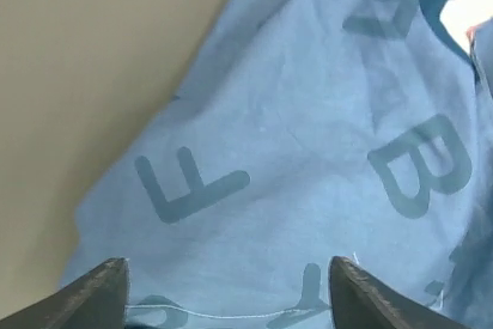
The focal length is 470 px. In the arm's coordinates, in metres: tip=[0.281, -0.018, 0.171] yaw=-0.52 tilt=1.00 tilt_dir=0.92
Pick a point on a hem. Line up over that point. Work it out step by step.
Hem: pixel (230, 309)
Where the gripper would land: (195, 267)
Offset right in the picture ≈ 0.019 m
Offset up in the picture ≈ -0.021 m
Picture right, in the arm's axes = (cos(yaw), sin(yaw)) = (cos(-0.52), sin(-0.52)) = (0.868, -0.497)
Picture up, in the arm's axes = (-sin(yaw), cos(yaw)) = (0.497, 0.868)
Move = offset right × picture right + offset up × picture up = 0.019 × (0.868, -0.497) + (-0.021) × (0.497, 0.868) = (0.006, -0.028) m
New position = tip + move = (0.281, -0.018) + (0.006, -0.028) = (0.287, -0.046) m
Length of the move = √(0.006² + (-0.028)²) = 0.029 m
Already lined up (within 0.02 m)? 0.029 ≥ 0.02, so no
